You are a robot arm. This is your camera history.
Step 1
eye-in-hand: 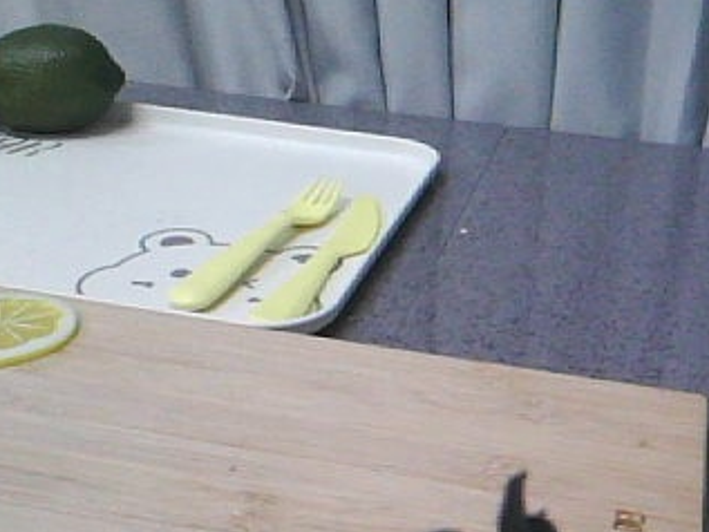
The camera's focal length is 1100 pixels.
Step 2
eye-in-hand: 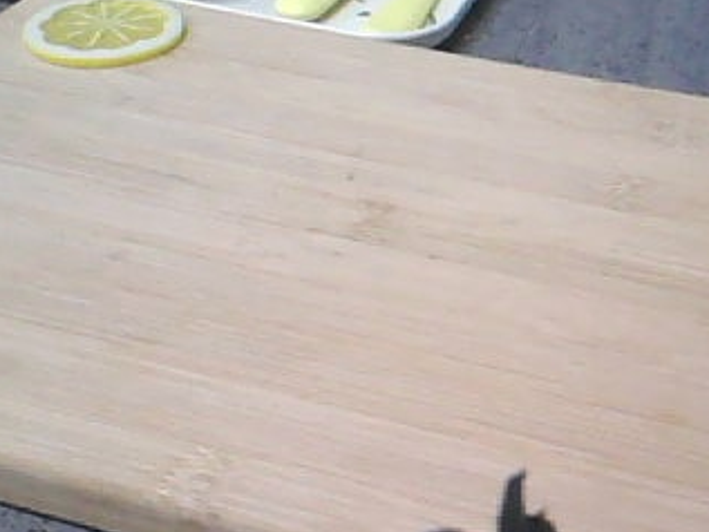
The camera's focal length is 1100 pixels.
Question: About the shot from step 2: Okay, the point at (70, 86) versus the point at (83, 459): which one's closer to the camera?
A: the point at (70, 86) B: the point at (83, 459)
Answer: B

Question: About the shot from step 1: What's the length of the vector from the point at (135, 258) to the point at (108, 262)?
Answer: 0.013 metres

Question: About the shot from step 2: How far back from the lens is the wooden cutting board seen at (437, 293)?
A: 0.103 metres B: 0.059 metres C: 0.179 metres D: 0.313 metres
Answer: D

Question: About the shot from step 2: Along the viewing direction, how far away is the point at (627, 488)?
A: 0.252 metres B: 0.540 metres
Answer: A

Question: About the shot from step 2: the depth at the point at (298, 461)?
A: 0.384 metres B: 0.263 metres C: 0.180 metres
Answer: B

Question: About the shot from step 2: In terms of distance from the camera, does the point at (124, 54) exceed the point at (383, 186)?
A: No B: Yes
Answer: B

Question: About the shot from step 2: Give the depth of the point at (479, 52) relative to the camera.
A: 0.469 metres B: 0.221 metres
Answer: A

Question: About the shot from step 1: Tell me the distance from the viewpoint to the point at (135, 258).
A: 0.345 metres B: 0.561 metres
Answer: B

